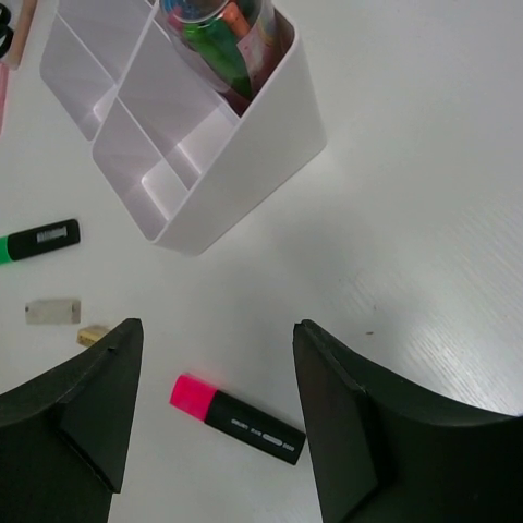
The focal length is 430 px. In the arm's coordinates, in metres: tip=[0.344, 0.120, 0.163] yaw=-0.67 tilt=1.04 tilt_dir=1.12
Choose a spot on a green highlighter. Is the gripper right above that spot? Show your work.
Green highlighter: pixel (213, 40)
Spot straight below the gripper: (306, 329)
Gap right in the image ≈ -0.008 m
Gap up in the image ≈ 0.126 m
Image right, in the arm's axes = (cos(yaw), sin(yaw)) = (cos(-0.67), sin(-0.67)) = (0.784, -0.621)
Image up, in the arm's axes = (-sin(yaw), cos(yaw)) = (0.621, 0.784)
Move = gap right × image right + gap up × image up = -0.008 × (0.784, -0.621) + 0.126 × (0.621, 0.784) = (0.072, 0.104) m
Goal = tip + move = (0.344, 0.120) + (0.072, 0.104) = (0.416, 0.224) m
Distance to move = √(0.072² + 0.104²) = 0.126 m
Lined up (within 0.02 m)? 0.126 ≥ 0.02, so no
